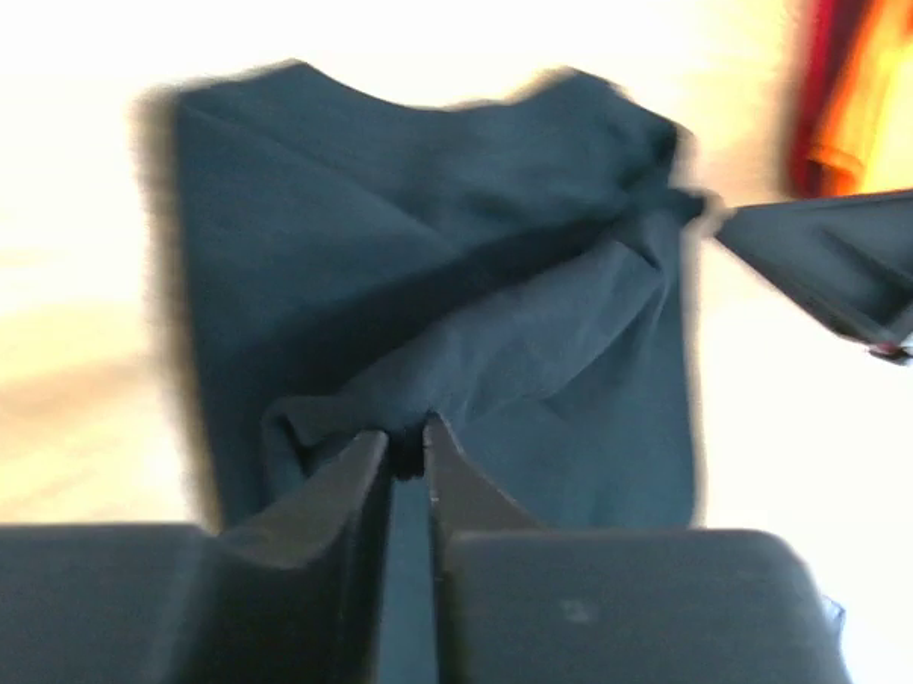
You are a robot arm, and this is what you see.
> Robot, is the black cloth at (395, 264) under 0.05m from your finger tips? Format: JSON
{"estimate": false}
